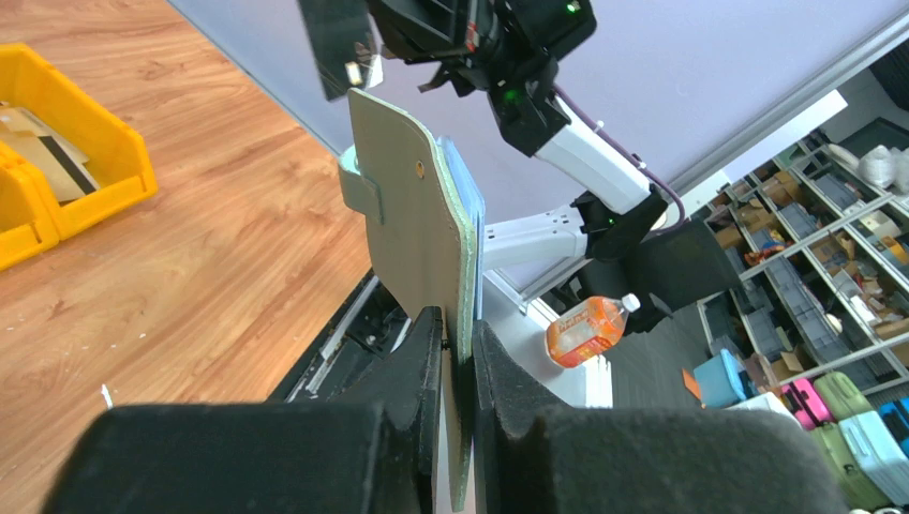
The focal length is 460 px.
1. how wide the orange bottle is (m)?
0.100
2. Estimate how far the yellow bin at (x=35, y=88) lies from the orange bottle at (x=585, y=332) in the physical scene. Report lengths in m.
0.862
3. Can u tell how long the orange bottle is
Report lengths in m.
0.204
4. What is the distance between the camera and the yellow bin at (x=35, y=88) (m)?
0.481
